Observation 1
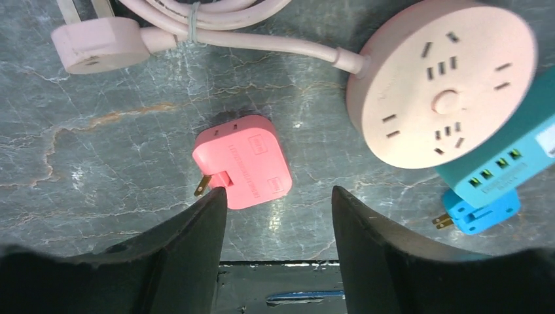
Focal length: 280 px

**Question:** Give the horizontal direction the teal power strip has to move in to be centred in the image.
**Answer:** Left

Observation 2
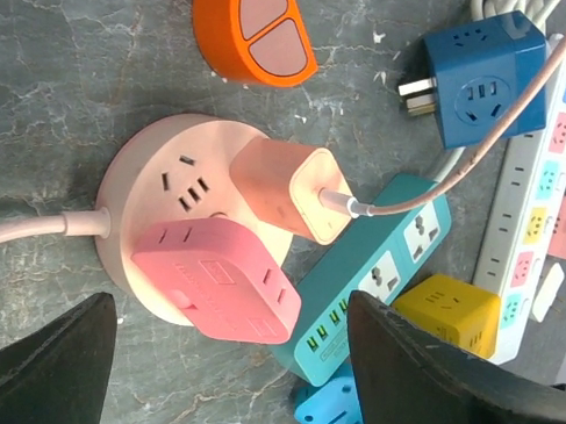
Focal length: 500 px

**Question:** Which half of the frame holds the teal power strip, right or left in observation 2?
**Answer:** Right

